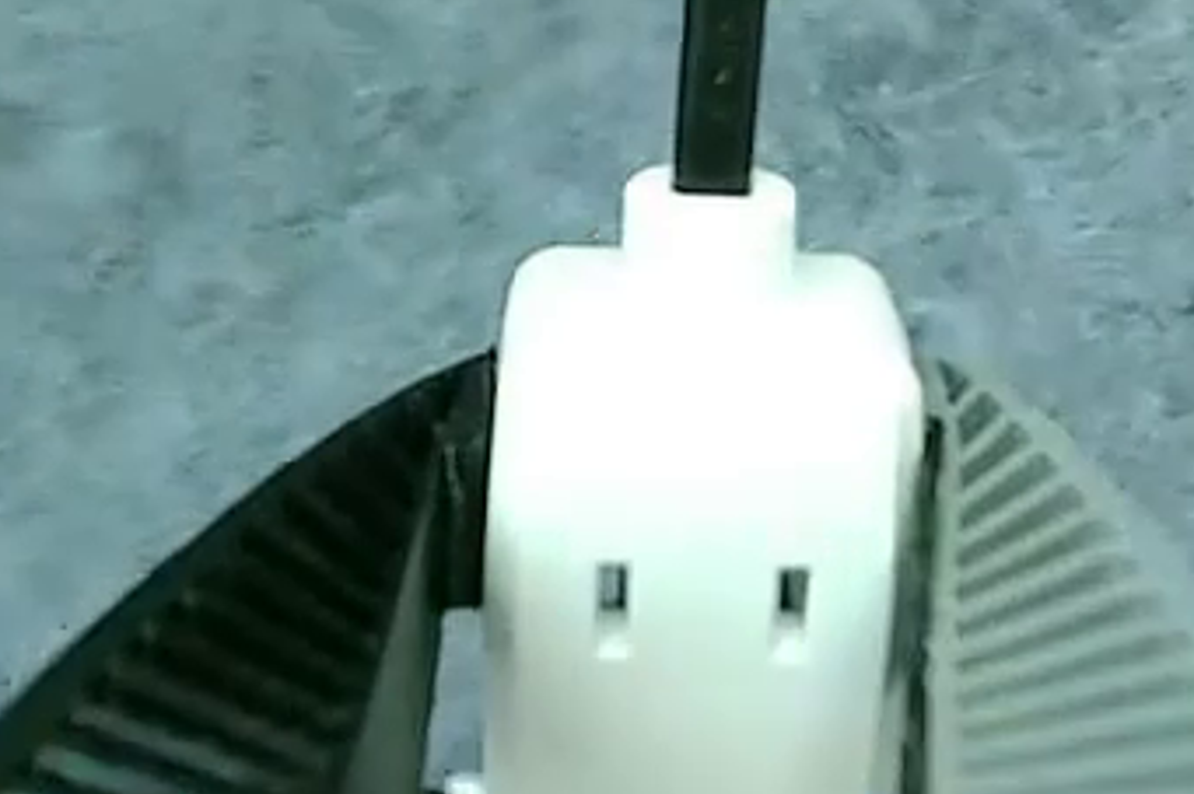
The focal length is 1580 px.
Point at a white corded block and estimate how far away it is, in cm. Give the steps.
Position in the image: (709, 393)
Opposite edges: (490, 542), (899, 561)
Apparent span = sqrt((899 - 490)**2 + (561 - 542)**2) = 409 px
Physical span ~ 2.9 cm
Distance from the camera = focal length * physical span / apparent span = 1580 * 2.9 / 409 = 11.2 cm
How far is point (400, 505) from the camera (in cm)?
11.0
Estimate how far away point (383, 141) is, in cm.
18.6
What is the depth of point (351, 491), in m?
0.110
